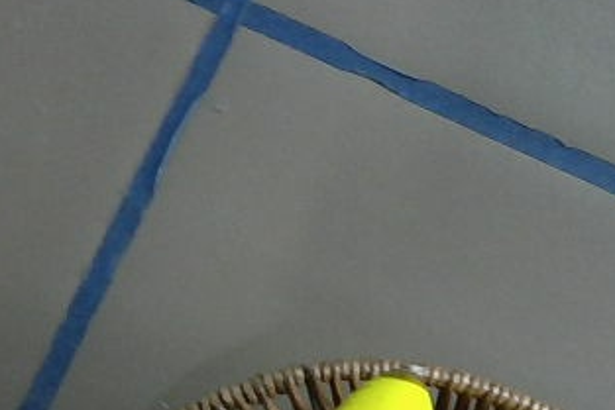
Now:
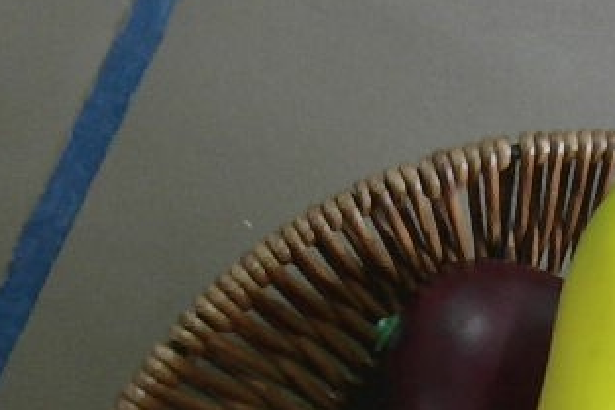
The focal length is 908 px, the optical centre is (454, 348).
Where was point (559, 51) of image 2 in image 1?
[386, 280]
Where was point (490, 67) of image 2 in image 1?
[336, 293]
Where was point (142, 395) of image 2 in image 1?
out of view
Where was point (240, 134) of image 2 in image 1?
[161, 344]
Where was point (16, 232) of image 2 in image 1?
out of view
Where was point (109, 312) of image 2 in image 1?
out of view
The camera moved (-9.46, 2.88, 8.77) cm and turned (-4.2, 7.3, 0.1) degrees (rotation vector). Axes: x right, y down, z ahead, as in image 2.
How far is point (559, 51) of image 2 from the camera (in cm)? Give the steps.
Match in image 1: (386, 280)
Lens distortion: small
Corrected for the turn = (386, 280) rotated by (4.2, -7.3, -0.1) degrees = (267, 211)
Shift in x = 267 - 559 = -292 px
Pixels from centre = 267 - 454 = -187 px
Depth = (focal length * move right - pixels from centre * move ahead) / shift = (908 * (-9.46) - (-187) * 8.77) / (-292) = (-8589.68 - (-1639.99)) / (-292) = -6949.69 / (-292) = 23.8 cm
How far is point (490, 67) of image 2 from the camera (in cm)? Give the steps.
Match in image 1: (336, 293)
Lens distortion: small
Corrected for the turn = (336, 293) rotated by (4.2, -7.3, -0.1) degrees = (214, 224)
Shift in x = 214 - 490 = -276 px
Pixels from centre = 214 - 454 = -240 px
Depth = (focal length * move right - pixels from centre * move ahead) / shift = (908 * (-9.46) - (-240) * 8.77) / (-276) = (-8589.68 - (-2104.8)) / (-276) = -6484.88 / (-276) = 23.5 cm
